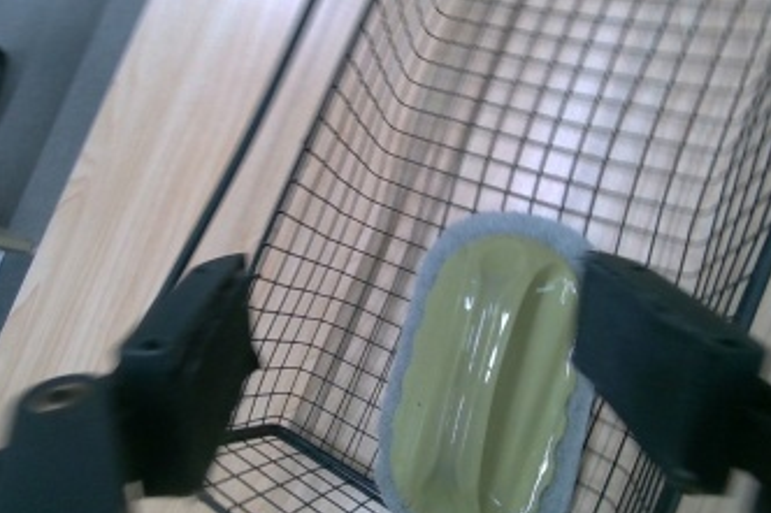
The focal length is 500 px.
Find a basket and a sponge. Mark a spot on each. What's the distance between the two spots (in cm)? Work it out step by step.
Basket: at (609, 105), depth ~ 22.3 cm
Sponge: at (486, 400), depth ~ 16.9 cm
Difference across the image ~ 13.5 cm
Depth difference = 22.3 - 16.9 = 5.4 cm
Total distance = sqrt(difference across the image**2 + depth difference**2) = sqrt(13.5**2 + 5.4**2) = 14.5 cm
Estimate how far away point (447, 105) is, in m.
0.256
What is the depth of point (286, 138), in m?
0.291
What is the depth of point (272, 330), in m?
0.264
